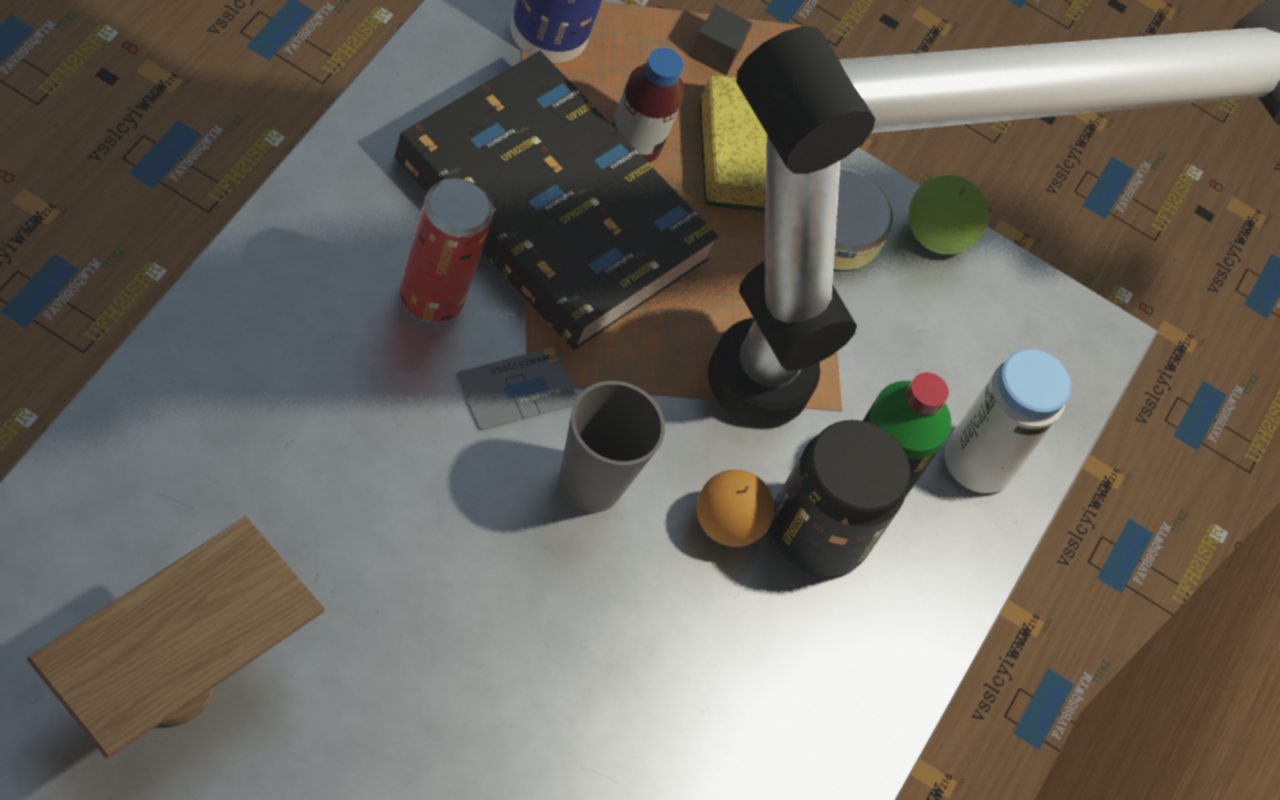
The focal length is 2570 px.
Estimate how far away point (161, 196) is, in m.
2.77
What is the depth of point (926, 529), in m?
2.06
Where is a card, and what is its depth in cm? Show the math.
Pixel: (516, 388)
Opposite edges: (468, 401), (566, 374)
Apparent span = √((566 - 468)² + (401 - 374)²) = 102 px
Actual span ≈ 8.4 cm
Depth = focal length · actual span / apparent span = 2570 · 8.4 / 102 = 211.6 cm
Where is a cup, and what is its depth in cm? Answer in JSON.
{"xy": [612, 435], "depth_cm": 199.4}
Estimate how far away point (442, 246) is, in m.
1.95
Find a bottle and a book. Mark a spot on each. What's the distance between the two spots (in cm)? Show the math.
Bottle: at (651, 102), depth ≈ 210.5 cm
Book: at (560, 197), depth ≈ 209.6 cm
Gap across the image ≈ 10.8 cm
Depth gap = 210.5 - 209.6 = 0.9 cm
Total distance = √(gap across the image² + depth gap²) = √(10.8² + 0.9²) = 10.8 cm
